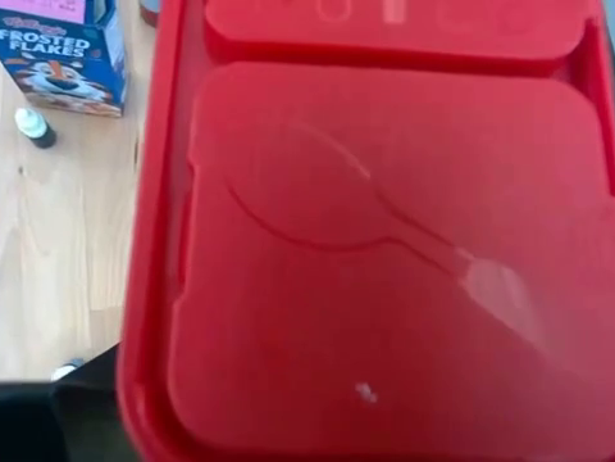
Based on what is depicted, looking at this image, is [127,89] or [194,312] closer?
[194,312]

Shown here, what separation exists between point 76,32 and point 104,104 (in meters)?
0.088

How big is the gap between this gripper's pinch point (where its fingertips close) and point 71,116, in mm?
306

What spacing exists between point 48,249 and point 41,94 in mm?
117

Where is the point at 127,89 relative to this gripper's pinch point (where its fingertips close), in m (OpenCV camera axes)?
(-0.152, -0.138, 0.229)

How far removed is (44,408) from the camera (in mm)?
32

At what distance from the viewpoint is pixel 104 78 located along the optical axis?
27.3 centimetres

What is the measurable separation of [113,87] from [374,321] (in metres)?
0.299

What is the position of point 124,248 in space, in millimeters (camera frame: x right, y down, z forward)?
(-145, 14, 319)

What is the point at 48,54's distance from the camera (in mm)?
246

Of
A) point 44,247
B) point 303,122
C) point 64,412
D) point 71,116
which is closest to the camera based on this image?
point 64,412

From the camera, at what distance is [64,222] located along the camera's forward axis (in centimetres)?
30.7

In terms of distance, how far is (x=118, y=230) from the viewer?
31.9 cm

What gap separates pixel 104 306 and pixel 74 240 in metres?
0.056

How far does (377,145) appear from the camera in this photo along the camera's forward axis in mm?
58

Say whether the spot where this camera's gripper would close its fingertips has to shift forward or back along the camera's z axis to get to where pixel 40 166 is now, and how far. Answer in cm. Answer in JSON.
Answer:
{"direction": "forward", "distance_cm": 19.8}

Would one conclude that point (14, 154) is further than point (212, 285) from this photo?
Yes

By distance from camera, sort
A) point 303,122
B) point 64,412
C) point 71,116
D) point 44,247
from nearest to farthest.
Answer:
point 64,412 < point 303,122 < point 44,247 < point 71,116

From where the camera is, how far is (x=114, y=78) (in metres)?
0.275

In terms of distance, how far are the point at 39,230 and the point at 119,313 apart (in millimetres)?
89

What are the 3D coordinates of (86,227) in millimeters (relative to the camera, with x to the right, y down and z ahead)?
(-174, -2, 311)

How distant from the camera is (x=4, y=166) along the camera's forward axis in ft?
0.983

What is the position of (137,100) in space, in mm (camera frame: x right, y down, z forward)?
(-144, -110, 339)

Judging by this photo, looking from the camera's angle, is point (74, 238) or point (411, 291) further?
point (74, 238)

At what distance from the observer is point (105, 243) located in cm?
31.4
